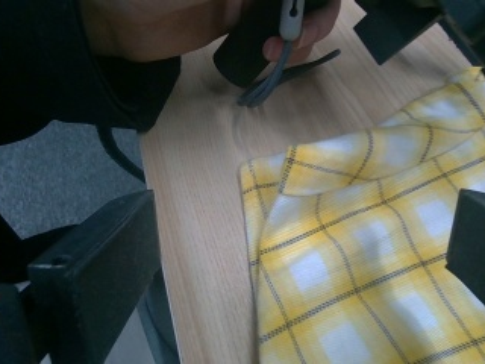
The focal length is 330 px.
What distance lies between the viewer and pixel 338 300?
120 mm

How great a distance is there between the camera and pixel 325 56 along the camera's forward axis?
0.641 ft

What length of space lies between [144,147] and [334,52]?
0.125 m

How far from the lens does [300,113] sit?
0.176 m

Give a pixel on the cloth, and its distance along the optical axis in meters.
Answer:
(378, 250), 0.127 meters

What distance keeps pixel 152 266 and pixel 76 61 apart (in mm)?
86

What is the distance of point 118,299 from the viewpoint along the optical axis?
73mm

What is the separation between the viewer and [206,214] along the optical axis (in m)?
0.148

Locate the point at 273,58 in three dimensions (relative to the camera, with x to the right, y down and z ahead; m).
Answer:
(0.014, -0.054, 0.142)

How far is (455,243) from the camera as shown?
0.272 feet

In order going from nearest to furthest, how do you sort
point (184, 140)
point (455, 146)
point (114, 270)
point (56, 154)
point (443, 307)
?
point (114, 270), point (443, 307), point (455, 146), point (184, 140), point (56, 154)

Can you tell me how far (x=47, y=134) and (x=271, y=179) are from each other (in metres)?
1.010

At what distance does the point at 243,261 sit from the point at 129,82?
11.3cm

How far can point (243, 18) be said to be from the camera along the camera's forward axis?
0.492ft

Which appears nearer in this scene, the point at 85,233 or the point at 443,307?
the point at 85,233

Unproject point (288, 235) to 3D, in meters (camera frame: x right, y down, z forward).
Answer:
(0.019, 0.022, 0.131)

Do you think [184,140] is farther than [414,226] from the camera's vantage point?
Yes

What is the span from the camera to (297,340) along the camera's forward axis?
0.115m
